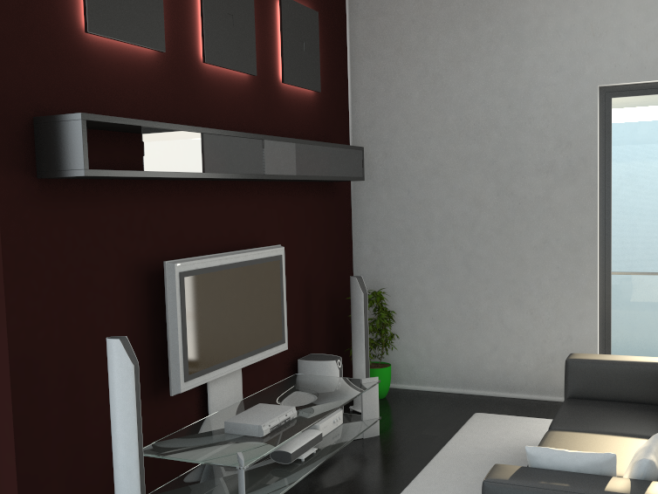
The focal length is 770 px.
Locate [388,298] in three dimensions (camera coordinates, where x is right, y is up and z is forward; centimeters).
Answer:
(57, -50, 739)

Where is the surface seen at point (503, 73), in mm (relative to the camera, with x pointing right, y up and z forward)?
(1525, 1509, 6794)

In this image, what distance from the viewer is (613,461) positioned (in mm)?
3208

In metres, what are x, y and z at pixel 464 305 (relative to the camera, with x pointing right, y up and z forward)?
(1.24, -0.54, 7.08)

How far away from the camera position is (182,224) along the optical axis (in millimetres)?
4953

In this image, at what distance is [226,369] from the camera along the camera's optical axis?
5068 millimetres

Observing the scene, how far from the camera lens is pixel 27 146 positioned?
12.4 ft

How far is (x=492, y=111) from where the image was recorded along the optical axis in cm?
685

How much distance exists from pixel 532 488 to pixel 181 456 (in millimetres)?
2035

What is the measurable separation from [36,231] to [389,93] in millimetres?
4184

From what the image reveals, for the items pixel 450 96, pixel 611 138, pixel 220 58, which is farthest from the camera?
pixel 450 96

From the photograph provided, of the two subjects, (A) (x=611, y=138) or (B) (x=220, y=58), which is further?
(A) (x=611, y=138)

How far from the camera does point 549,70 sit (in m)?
6.63

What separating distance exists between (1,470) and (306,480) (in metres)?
1.99

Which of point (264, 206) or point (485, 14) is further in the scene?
point (485, 14)

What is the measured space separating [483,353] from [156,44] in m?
4.06

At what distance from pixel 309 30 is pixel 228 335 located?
9.30 ft

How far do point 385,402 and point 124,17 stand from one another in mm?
4031

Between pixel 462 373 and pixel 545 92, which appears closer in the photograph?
pixel 545 92

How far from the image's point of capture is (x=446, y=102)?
23.0 ft

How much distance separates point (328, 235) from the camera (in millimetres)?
6991

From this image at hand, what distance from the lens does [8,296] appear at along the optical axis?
12.0ft

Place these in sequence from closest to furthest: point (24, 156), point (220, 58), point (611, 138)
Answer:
point (24, 156) → point (220, 58) → point (611, 138)
